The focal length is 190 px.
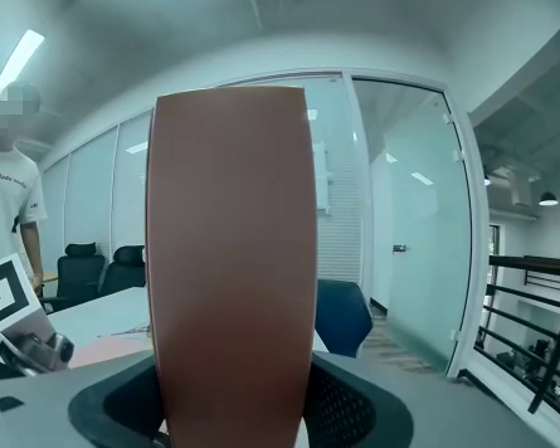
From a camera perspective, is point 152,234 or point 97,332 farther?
point 97,332

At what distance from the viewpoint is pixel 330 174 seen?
4.410 ft

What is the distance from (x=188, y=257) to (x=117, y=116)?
270.0 cm

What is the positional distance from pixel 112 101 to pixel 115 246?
1883 mm

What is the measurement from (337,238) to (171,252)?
51.85 inches

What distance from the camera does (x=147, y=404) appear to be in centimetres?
4.1

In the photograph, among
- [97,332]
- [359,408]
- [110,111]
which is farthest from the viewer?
[110,111]

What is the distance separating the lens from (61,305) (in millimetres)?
661

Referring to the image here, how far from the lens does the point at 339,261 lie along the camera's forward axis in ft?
4.20

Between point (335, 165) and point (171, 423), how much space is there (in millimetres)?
1458

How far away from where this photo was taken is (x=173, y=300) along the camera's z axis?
0.172 feet

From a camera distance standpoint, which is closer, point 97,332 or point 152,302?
point 152,302

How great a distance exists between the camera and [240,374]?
2.20 inches

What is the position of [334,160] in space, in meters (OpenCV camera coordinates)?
(0.382, -0.442, 1.353)

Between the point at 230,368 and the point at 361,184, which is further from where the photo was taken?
the point at 361,184

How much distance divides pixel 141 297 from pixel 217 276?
1.03m

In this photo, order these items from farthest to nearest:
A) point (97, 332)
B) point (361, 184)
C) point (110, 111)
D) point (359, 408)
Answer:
point (110, 111) > point (361, 184) > point (97, 332) > point (359, 408)

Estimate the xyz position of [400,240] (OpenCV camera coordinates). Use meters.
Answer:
(1.323, 0.144, 2.010)

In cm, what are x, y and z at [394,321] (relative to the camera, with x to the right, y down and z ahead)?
(133.4, 101.4, 189.5)

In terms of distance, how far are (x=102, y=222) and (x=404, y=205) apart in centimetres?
320.4

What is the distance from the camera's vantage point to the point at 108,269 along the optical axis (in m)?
1.12

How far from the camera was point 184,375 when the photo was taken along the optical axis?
0.05 metres

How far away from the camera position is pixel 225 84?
1475mm
